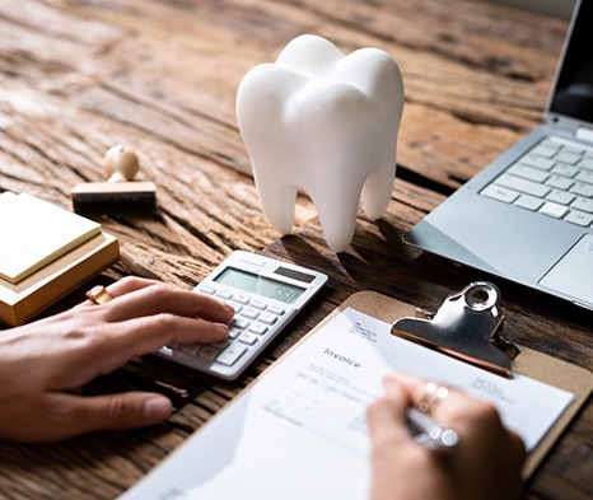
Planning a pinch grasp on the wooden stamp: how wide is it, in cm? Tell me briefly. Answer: It measures about 7.5 cm.
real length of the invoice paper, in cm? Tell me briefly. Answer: 31.7 cm or so.
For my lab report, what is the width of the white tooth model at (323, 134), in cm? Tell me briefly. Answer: It measures about 12.4 cm.
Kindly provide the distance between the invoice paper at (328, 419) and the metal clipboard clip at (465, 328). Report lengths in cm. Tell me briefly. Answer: approx 13.7 cm
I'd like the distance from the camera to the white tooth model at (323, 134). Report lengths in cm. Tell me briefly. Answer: Approximately 98.8 cm.
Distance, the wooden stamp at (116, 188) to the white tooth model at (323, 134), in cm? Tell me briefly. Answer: Looks like 24.7 cm.
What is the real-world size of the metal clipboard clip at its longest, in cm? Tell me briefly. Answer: around 9.5 cm
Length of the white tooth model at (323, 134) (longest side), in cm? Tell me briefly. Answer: 17.4 cm, roughly.
